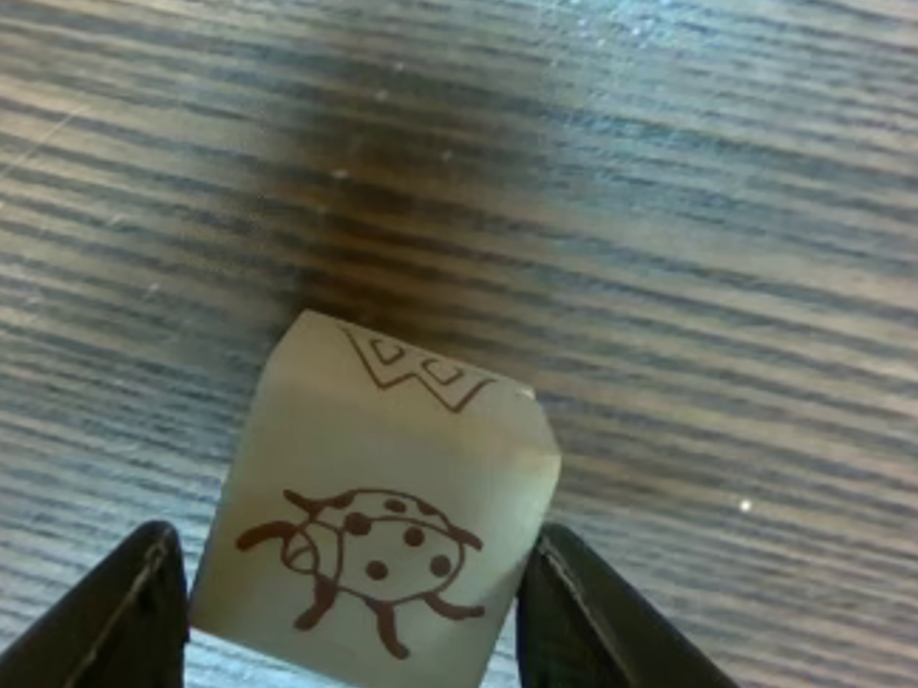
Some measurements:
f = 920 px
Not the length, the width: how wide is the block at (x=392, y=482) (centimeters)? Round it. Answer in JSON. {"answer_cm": 3}
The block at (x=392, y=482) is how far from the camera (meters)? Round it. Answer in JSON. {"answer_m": 0.09}
